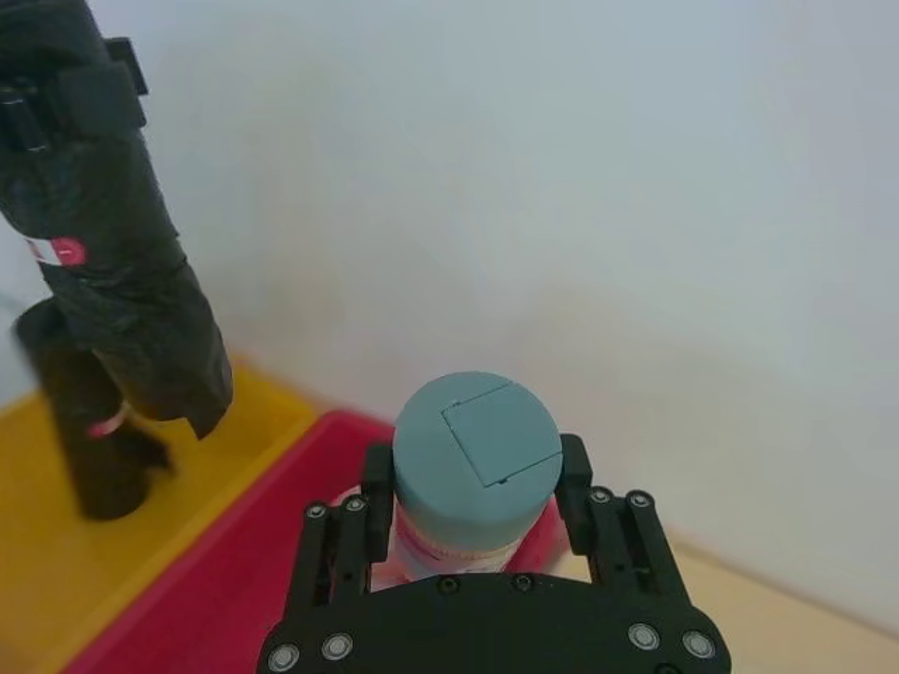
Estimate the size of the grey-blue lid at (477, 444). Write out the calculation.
Physical size ≈ 5.0 cm
Edges: (477, 372), (477, 551)
Size in pixels = 551 - 372 = 179 px
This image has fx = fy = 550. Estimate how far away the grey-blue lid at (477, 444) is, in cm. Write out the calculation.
Depth = focal length * physical size / size in pixels = 550 * 5.0 / 179 = 15.4 cm
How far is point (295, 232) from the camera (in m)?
0.366
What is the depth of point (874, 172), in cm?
21.7
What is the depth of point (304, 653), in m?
0.096
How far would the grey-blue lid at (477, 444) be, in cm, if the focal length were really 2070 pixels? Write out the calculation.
Depth = focal length * physical size / size in pixels = 2070 * 5.0 / 179 = 57.8 cm
